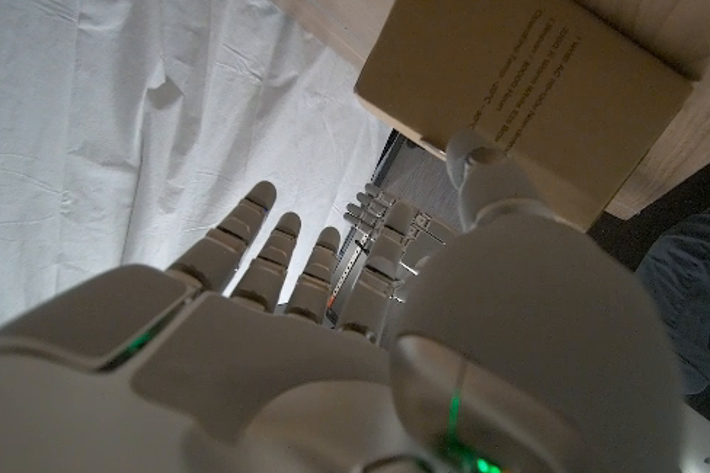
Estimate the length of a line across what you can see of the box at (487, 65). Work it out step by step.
Actual span ≈ 15.0 cm
Endpoints: (393, 7), (640, 159)
Span in the image = √((640 - 393)² + (159 - 7)²) = 290 px
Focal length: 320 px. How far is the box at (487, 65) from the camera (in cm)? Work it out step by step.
Distance from the camera = focal length · actual span / span in the image = 320 · 15.0 / 290 = 16.6 cm
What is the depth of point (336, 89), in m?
0.946
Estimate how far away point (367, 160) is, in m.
1.221
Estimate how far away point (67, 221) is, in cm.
65.0
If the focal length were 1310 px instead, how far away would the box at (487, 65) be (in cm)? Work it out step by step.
Distance from the camera = focal length · actual span / span in the image = 1310 · 15.0 / 290 = 67.8 cm
